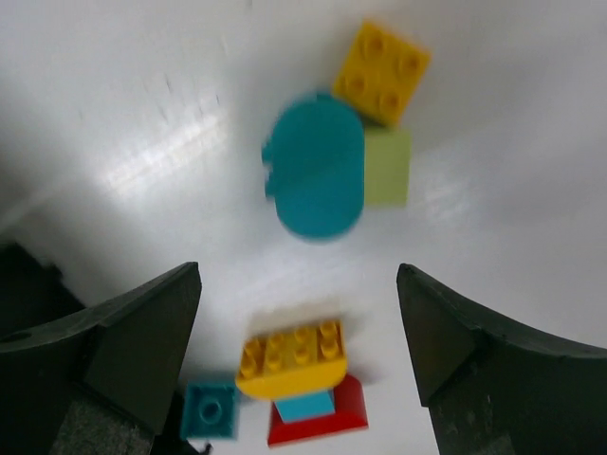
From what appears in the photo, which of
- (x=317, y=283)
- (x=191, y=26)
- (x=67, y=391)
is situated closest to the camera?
(x=67, y=391)

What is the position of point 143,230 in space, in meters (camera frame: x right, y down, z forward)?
(-0.091, 0.003, 0.201)

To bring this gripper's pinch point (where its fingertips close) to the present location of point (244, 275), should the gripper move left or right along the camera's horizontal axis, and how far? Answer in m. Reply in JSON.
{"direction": "left", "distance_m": 0.033}

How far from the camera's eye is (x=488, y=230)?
0.665ft

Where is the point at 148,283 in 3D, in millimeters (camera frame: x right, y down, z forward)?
(-52, 19, 117)

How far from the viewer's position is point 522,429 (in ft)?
0.211

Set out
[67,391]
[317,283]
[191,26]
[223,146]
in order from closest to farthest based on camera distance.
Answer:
[67,391], [191,26], [223,146], [317,283]

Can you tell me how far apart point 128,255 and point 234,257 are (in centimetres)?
6.0

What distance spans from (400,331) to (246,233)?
113mm

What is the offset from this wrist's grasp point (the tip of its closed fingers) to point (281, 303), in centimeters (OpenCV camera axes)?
(-1.2, 2.8, 7.2)

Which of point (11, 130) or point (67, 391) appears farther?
point (11, 130)

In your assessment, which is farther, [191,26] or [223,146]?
[223,146]

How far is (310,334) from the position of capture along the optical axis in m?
0.222

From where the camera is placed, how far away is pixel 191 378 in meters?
0.245

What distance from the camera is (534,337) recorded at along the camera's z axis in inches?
3.01

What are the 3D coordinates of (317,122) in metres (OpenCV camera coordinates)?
(0.002, -0.041, 0.148)

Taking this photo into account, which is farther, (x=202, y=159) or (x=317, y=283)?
(x=317, y=283)

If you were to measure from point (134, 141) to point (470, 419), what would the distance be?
17.9cm

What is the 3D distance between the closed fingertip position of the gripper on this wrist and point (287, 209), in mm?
29

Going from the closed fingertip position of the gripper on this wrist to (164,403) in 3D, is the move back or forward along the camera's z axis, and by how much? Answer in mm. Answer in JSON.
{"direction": "back", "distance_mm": 34}

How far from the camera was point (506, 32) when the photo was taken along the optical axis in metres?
0.163

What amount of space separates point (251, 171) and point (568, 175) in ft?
0.535

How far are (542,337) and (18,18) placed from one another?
0.225 m

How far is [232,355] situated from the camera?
23.7 cm

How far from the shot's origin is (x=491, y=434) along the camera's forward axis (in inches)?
2.89

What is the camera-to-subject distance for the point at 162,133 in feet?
0.591

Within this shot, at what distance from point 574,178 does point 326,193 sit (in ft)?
0.439
